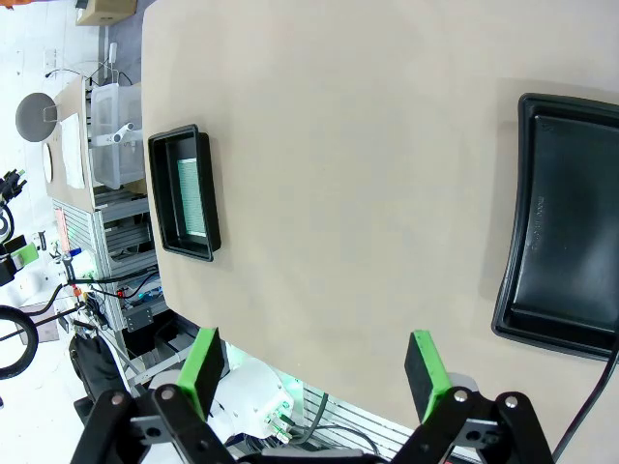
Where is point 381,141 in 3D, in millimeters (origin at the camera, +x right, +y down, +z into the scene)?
(67, -93, 306)

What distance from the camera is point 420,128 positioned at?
280 millimetres

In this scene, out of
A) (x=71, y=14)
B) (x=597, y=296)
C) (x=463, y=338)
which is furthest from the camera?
(x=71, y=14)

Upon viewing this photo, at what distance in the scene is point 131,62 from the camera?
2.178 m

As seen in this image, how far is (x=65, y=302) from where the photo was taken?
6.443ft

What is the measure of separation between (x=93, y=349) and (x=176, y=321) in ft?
3.749

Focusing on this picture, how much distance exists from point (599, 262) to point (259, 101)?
1.253 feet

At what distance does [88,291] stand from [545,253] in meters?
1.803

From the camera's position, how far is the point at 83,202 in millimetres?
1320

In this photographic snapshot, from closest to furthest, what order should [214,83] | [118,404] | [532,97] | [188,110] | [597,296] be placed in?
[118,404] < [532,97] < [597,296] < [214,83] < [188,110]

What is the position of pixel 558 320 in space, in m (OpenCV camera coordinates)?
(0.213, 0.066, 0.236)

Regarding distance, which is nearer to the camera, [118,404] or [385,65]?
[118,404]

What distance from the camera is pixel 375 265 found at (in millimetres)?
345

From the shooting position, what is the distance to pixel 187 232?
543 mm

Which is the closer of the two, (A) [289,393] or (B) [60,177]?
(A) [289,393]

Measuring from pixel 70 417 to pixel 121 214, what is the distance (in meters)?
2.223

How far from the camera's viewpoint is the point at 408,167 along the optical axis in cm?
29.6

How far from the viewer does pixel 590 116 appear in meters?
0.176

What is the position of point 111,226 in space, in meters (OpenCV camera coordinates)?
(-1.341, -0.108, 2.110)

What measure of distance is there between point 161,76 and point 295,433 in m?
0.767

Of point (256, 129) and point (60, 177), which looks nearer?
point (256, 129)

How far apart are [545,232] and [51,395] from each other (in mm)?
3300

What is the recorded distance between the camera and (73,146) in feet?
4.116
